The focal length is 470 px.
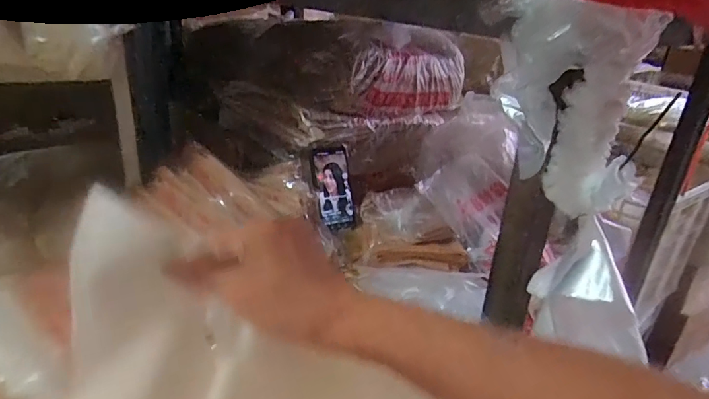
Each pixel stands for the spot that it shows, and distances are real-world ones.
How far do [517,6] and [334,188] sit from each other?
1.803ft

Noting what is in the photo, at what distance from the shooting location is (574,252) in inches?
16.20

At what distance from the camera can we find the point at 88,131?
1155 mm

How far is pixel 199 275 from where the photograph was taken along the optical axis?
287mm

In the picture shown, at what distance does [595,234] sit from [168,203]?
0.612 metres

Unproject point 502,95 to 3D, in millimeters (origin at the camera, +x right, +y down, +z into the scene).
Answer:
(128, -90, 404)

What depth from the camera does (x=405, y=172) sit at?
3.390 feet

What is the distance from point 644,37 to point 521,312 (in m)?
0.290

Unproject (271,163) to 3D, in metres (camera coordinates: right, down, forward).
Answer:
(-0.151, -0.066, 0.851)

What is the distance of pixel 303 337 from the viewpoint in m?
0.259

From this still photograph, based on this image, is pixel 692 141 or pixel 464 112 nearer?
pixel 692 141

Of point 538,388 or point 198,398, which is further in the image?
point 198,398

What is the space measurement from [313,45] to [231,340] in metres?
0.655

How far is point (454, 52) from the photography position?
1.043 meters

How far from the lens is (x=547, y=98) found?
37.4cm

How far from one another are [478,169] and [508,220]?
1.190ft

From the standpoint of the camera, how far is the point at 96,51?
2.107ft

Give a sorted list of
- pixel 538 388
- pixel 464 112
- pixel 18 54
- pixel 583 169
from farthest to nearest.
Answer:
1. pixel 464 112
2. pixel 18 54
3. pixel 583 169
4. pixel 538 388

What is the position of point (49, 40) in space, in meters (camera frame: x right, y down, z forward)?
(-0.409, -0.213, 0.625)

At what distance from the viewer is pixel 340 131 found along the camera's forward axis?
86.1 centimetres

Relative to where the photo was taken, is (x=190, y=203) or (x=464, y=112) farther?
(x=464, y=112)

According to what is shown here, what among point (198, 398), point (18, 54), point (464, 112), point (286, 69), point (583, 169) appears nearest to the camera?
point (198, 398)

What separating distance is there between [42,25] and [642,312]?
1383 mm
